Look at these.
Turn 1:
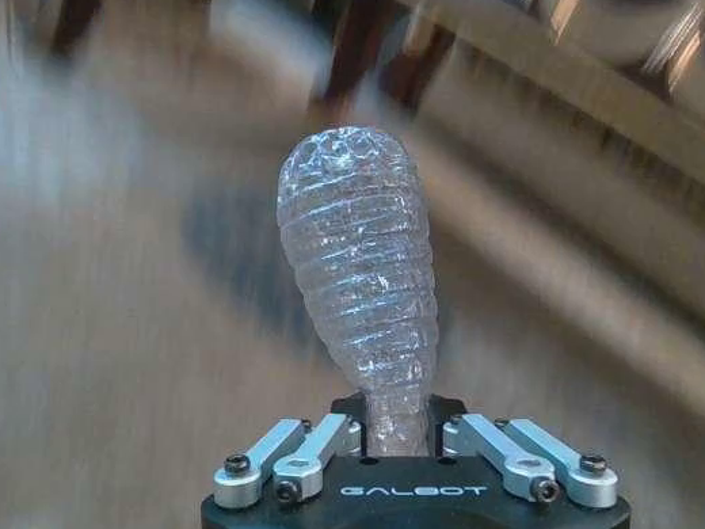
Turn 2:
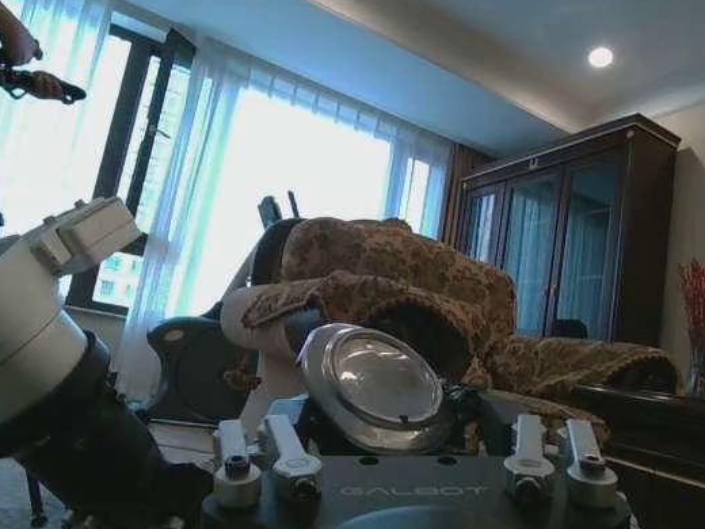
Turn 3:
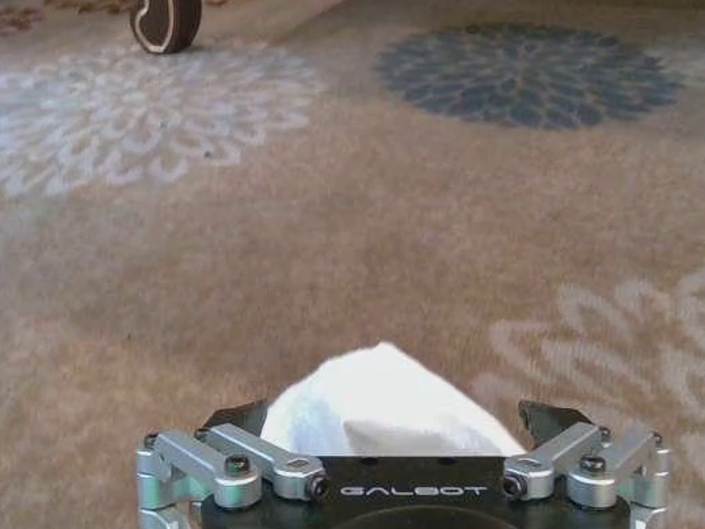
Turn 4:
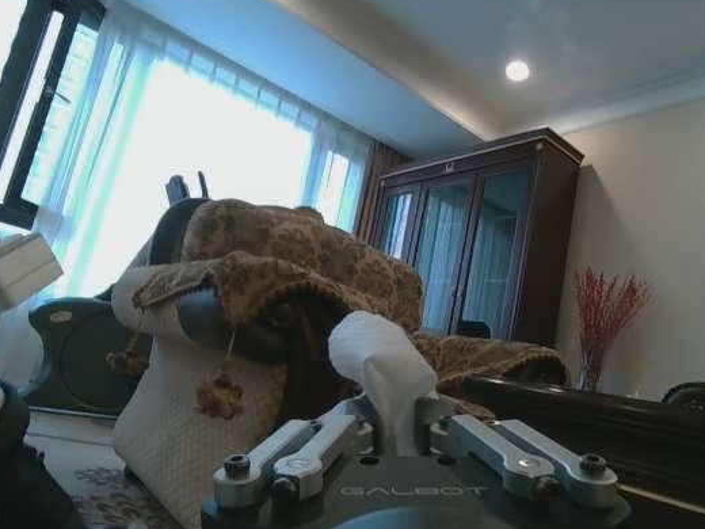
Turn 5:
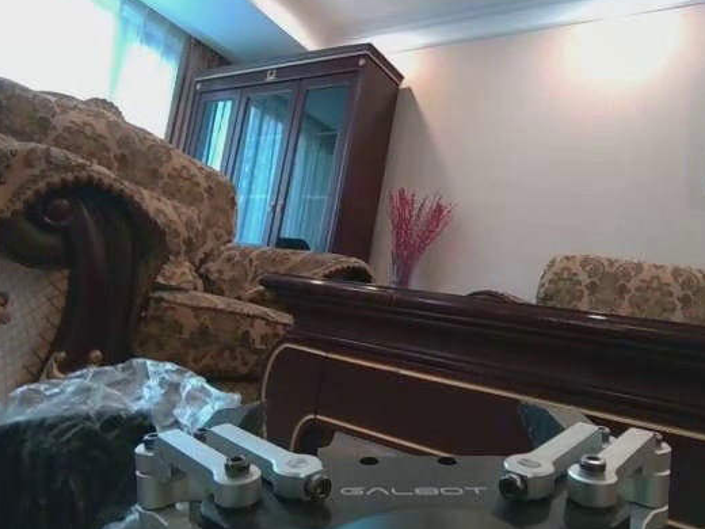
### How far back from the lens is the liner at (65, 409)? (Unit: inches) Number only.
12.0

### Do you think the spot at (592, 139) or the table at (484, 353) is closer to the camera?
table at (484, 353)

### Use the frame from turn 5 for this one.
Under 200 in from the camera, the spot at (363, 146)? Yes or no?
Yes.

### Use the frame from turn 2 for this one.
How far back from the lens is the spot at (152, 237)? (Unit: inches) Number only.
130.4

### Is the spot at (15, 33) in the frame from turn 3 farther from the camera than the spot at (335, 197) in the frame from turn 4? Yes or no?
No.

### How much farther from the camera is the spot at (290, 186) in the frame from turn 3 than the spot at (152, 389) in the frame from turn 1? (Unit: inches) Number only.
5.2

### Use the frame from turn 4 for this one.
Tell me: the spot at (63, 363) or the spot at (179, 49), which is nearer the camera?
spot at (63, 363)

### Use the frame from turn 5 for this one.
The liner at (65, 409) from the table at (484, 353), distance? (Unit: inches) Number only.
18.2

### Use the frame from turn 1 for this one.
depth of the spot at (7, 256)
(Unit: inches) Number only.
13.8

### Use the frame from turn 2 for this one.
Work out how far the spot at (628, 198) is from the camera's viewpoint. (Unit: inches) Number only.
114.5

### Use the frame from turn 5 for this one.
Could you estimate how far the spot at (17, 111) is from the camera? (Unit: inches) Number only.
57.6

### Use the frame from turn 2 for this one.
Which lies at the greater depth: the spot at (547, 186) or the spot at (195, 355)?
spot at (547, 186)

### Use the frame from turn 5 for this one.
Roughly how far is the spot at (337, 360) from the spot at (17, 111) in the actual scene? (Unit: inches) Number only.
49.2

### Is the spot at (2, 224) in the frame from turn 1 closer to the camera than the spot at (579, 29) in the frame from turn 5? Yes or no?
Yes.

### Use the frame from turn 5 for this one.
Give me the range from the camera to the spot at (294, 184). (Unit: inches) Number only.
132.1

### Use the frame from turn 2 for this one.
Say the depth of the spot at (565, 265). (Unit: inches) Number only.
126.5

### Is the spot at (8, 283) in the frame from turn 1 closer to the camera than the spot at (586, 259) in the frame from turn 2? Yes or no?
Yes.

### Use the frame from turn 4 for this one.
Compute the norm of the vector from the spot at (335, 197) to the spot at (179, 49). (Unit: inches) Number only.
59.5

